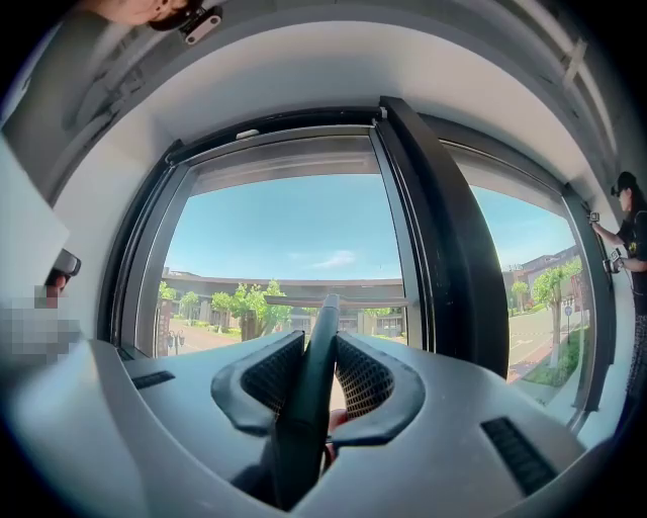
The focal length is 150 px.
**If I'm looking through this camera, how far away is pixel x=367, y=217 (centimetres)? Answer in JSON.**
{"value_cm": 34.0}

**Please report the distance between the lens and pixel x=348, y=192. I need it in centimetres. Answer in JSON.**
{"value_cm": 37.1}

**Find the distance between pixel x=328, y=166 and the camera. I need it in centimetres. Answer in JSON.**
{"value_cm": 41.5}

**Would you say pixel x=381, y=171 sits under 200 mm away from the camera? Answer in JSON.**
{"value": false}

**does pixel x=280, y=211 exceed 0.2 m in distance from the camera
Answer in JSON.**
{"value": true}

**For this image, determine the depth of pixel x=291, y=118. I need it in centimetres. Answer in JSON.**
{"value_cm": 35.6}

